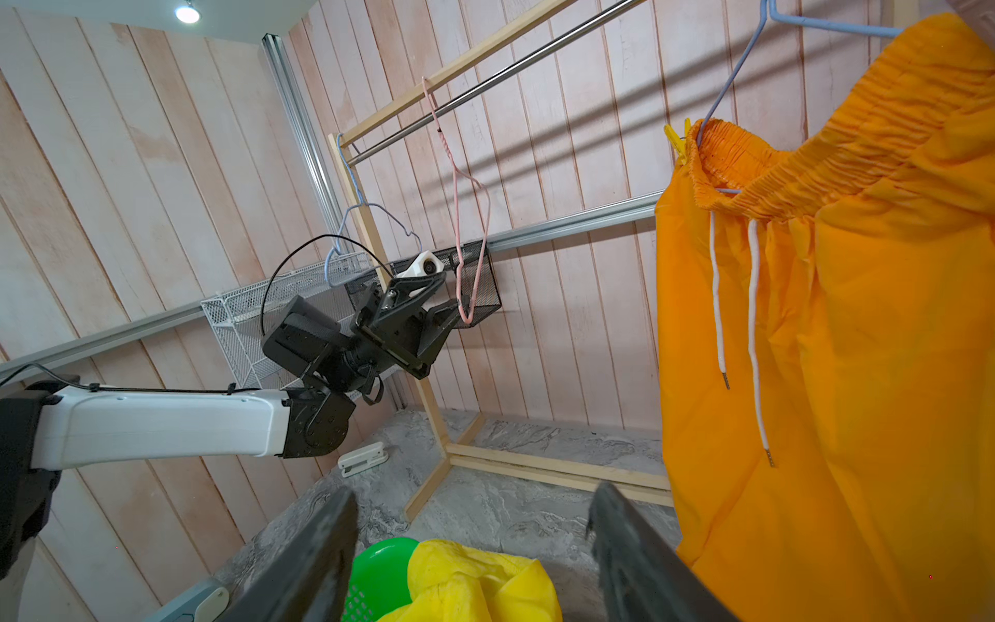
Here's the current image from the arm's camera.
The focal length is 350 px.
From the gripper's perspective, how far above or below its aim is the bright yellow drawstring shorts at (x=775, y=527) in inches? Down: 9.5 inches.
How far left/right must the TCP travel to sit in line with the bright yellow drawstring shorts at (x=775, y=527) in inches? Right: 11.3 inches.
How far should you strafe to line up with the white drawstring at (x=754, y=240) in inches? Right: 9.2 inches.
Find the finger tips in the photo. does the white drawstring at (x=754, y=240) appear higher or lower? Higher.
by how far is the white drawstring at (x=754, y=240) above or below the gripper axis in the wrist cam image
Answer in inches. Up: 0.1 inches.
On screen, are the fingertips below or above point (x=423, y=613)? Above.
